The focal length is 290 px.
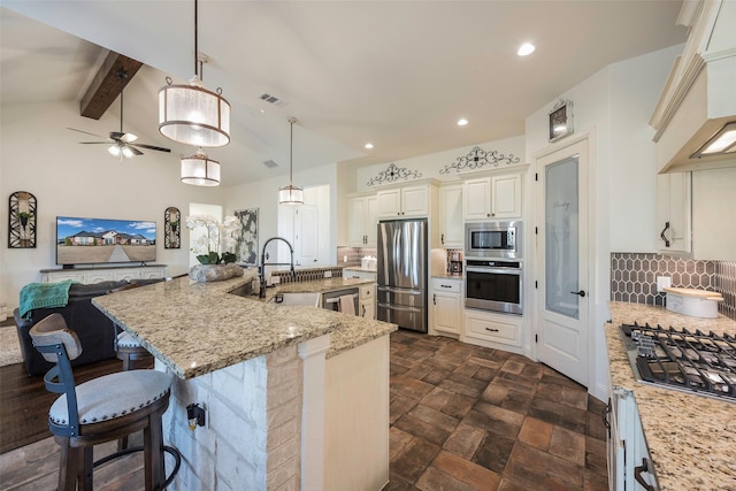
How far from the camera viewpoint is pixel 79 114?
19.3 feet

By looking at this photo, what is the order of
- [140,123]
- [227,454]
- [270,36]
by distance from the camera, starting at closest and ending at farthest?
[227,454] → [270,36] → [140,123]

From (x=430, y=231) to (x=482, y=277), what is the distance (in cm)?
98

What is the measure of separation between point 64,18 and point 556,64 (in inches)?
156

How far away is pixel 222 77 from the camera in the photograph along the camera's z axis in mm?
3041

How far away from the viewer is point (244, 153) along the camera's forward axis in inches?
243

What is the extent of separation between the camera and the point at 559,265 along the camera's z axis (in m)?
2.97

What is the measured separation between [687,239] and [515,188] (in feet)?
6.68

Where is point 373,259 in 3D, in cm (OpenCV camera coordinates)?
(10, 26, 545)

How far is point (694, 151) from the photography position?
4.07 feet

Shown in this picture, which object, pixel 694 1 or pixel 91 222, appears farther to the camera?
pixel 91 222

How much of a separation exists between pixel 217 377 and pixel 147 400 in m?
0.37

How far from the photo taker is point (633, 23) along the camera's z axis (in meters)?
1.99

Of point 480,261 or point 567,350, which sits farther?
point 480,261

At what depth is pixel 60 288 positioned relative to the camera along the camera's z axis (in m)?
2.97

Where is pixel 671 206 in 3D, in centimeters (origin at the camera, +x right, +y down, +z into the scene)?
(199, -26, 188)

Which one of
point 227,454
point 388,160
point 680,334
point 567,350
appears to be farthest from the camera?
point 388,160

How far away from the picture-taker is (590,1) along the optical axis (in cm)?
182

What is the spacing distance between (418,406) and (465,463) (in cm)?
64

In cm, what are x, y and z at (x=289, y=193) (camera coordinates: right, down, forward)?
(-117, -77, 426)

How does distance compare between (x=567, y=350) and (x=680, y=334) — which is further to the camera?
(x=567, y=350)

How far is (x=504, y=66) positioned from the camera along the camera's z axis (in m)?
2.50

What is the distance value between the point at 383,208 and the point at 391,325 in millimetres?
3406
